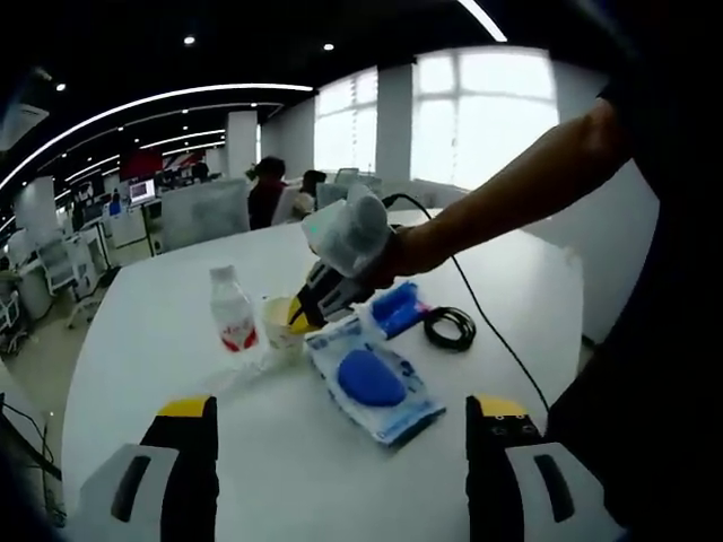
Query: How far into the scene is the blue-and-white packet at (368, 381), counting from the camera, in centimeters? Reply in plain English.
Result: The depth is 31 cm.
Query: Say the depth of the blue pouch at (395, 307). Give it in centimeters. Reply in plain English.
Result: The depth is 46 cm.
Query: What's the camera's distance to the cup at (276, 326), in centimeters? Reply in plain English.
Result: The cup at (276, 326) sits about 32 cm away.
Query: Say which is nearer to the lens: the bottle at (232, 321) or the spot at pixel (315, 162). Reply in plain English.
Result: It's the bottle at (232, 321).
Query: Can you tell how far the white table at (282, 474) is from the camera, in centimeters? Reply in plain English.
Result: It's 20 cm away.
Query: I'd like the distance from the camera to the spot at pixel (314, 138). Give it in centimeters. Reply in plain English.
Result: Roughly 428 cm from the viewpoint.
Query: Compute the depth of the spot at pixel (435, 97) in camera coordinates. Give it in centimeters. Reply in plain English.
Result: Roughly 208 cm from the viewpoint.
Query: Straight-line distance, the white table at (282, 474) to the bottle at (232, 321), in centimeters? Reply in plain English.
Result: Straight line: 19 cm.
